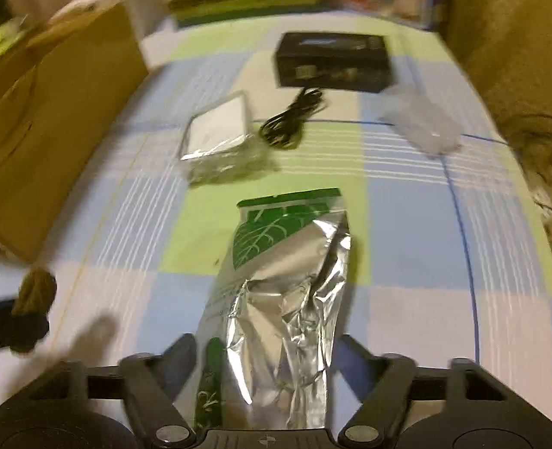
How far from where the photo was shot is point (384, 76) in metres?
0.310

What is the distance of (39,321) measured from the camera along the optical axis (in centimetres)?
13.8

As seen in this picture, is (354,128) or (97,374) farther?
(354,128)

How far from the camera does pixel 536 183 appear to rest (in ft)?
2.155

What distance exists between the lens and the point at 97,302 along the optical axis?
0.706ft

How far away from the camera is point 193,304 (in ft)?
0.685

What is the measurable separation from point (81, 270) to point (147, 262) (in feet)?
0.213

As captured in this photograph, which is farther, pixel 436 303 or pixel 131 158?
pixel 131 158

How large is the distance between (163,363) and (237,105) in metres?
0.231

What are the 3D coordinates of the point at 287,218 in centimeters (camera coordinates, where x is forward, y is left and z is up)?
(17.4, -0.6, 0.3)

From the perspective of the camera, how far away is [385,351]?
0.585ft

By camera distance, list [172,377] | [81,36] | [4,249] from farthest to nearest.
[81,36] > [4,249] > [172,377]

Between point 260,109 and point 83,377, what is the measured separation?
1.027 feet

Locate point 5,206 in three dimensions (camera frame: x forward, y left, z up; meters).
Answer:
(0.206, 0.231, 0.025)

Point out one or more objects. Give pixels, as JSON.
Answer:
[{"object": "coiled black cable", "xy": [293, 120]}]

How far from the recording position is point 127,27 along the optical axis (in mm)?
352

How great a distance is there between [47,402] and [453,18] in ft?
2.432

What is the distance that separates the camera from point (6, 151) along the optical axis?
0.656 feet
